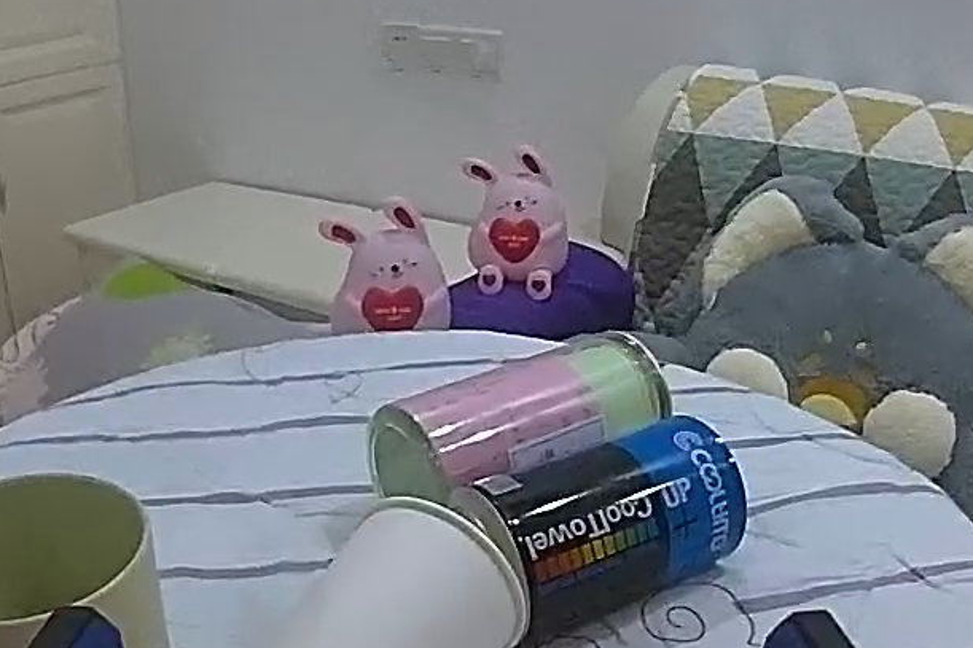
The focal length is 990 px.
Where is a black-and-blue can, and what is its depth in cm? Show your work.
Pixel: (636, 516)
Edges: (583, 453), (645, 596)
Apparent span = √((645 − 583)² + (596 − 453)²) = 156 px
Real span ≈ 6.0 cm
Depth = focal length × real span / apparent span = 990 × 6.0 / 156 = 38.1 cm
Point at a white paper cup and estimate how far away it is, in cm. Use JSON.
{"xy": [416, 602], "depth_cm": 30.9}
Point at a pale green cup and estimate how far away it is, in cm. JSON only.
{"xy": [18, 553], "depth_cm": 29.2}
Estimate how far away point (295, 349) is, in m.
0.620
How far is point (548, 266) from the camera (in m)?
1.097
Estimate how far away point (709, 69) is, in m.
1.230
